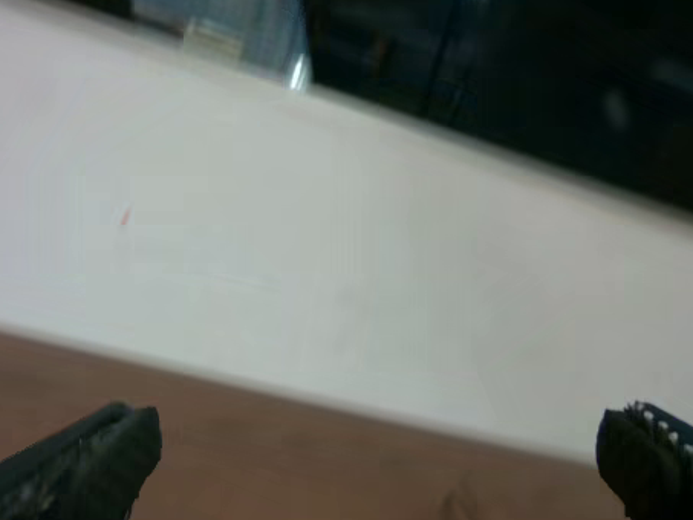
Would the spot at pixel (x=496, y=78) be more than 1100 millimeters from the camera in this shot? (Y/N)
N
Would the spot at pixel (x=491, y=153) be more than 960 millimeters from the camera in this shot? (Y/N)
N
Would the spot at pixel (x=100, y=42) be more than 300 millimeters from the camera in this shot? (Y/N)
Y
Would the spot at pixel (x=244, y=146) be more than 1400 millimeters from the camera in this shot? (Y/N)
N
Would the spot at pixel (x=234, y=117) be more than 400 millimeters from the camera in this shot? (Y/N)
Y
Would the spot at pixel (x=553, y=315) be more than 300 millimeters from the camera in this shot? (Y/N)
Y
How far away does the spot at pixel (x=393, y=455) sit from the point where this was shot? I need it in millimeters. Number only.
539
